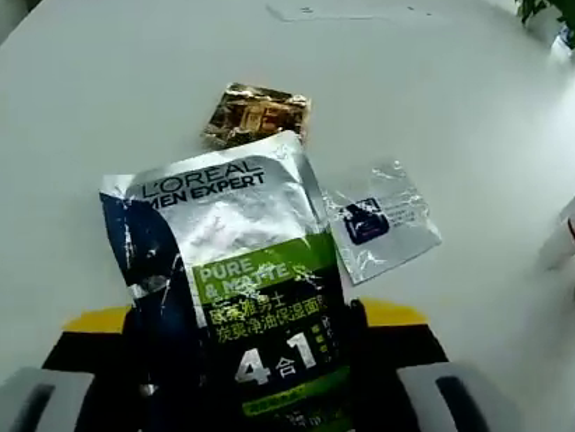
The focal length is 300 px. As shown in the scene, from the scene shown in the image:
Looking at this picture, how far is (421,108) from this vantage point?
0.217 m

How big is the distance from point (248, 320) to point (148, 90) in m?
0.191

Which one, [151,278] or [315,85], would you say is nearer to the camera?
[151,278]

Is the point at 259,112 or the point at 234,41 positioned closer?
the point at 259,112

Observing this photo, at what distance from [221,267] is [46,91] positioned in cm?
25.1

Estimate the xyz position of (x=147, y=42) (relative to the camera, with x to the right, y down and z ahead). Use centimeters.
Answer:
(-14.2, -17.7, 24.2)

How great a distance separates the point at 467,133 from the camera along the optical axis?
20.9 cm

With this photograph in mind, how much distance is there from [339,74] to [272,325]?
206 mm

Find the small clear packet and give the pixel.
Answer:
(379,221)

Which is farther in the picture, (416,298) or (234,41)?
(234,41)

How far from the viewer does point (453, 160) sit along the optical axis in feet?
0.626

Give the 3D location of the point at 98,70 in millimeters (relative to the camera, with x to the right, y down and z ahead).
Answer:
(-177, -134, 212)

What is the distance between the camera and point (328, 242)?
0.144 meters

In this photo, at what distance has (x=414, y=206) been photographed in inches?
6.56

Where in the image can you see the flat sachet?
(235, 298)

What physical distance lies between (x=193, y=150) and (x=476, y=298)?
192mm

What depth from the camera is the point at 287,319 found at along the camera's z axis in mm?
114

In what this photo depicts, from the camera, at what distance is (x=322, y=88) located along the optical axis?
0.216 metres

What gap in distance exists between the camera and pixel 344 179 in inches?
6.75
